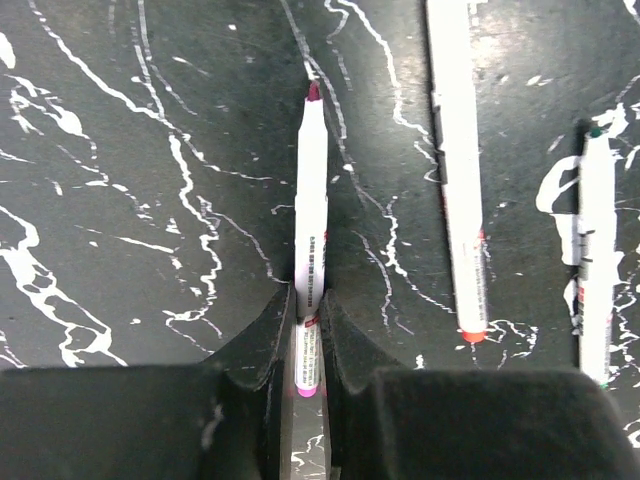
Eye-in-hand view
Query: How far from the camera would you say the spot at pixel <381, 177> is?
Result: 4.7 in.
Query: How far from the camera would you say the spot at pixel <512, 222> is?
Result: 5.1 in.
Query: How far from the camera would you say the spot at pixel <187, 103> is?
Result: 4.2 in.
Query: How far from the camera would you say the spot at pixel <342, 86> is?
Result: 4.1 in.
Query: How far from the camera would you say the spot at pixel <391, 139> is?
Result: 4.4 in.
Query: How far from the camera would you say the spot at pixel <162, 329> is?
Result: 6.3 in.
